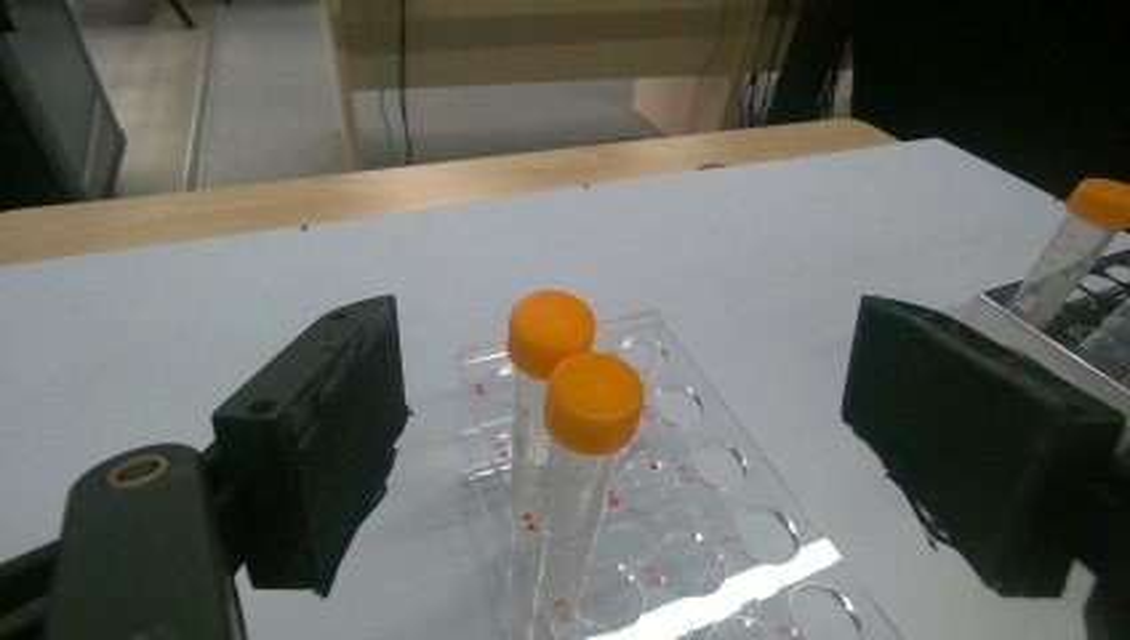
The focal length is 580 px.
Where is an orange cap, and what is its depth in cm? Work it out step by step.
Location: (595, 396)
Opposite edges: (581, 451), (605, 355)
Apparent size = sqrt((605 - 581)**2 + (451 - 355)**2) = 99 px
Real size ~ 2.2 cm
Depth = focal length * real size / apparent size = 580 * 2.2 / 99 = 12.9 cm
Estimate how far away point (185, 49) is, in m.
2.509
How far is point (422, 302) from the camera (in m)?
0.322
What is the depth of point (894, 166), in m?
0.521
